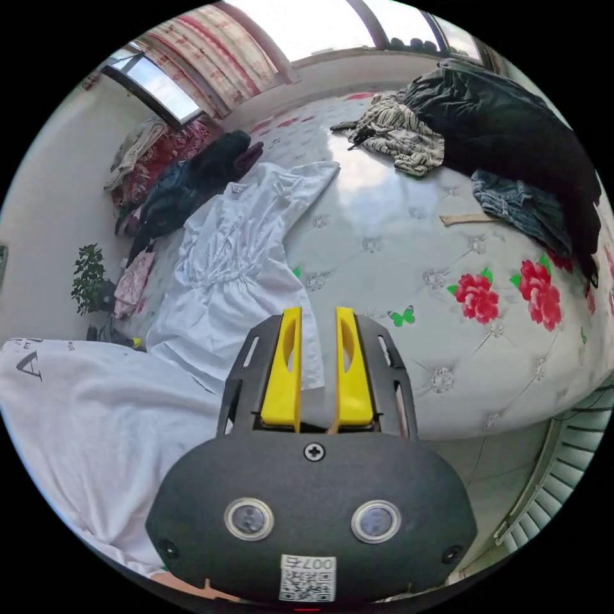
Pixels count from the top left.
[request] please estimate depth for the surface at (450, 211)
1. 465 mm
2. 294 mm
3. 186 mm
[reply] 2. 294 mm
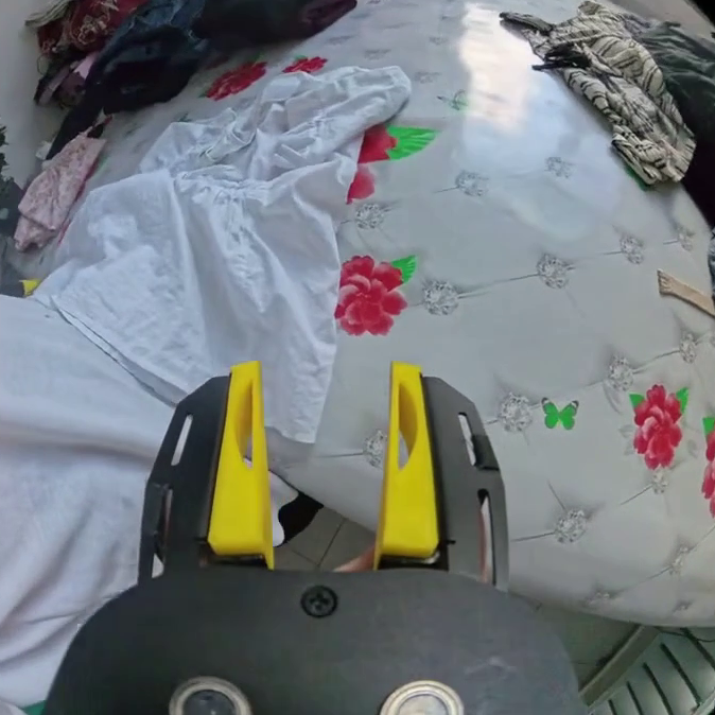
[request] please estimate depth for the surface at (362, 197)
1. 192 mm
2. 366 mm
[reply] 2. 366 mm
